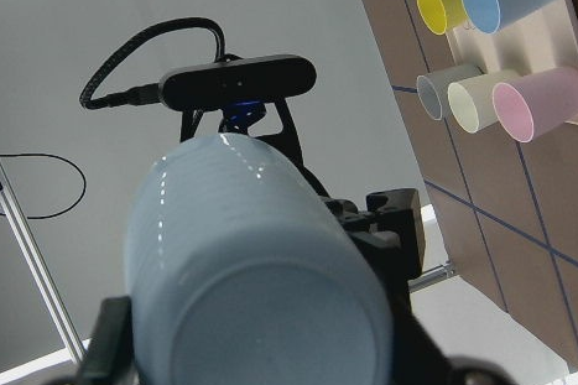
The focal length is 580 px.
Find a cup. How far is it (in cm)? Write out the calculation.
Location: (532, 103)
Edges: (533, 75), (552, 127)
Span in pixels = √((552 − 533)² + (127 − 75)²) = 55 px
True span ≈ 6.3 cm
Depth = focal length × true span / span in pixels = 580 × 6.3 / 55 = 66.4 cm
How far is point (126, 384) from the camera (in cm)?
13.7
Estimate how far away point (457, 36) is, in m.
0.909
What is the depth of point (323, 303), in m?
0.125
